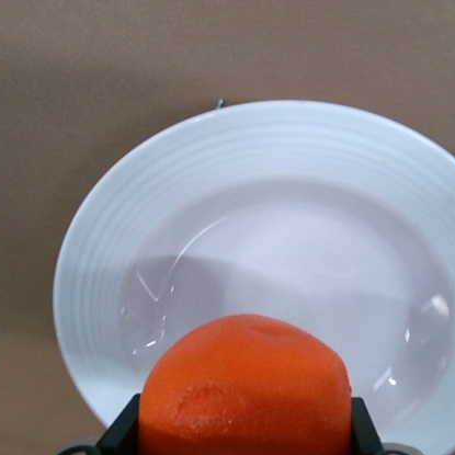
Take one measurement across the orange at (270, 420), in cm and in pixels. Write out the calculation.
Physical size ~ 6.3 cm
Endpoints: (139, 420), (351, 420)
Size in pixels = 351 - 139 = 212 px
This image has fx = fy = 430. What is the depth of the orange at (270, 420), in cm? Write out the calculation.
Distance = focal length * physical size / size in pixels = 430 * 6.3 / 212 = 12.8 cm
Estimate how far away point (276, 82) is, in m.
0.18
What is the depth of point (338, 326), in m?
0.21
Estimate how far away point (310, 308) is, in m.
0.21
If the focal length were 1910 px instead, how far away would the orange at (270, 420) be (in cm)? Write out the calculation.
Distance = focal length * physical size / size in pixels = 1910 * 6.3 / 212 = 56.8 cm
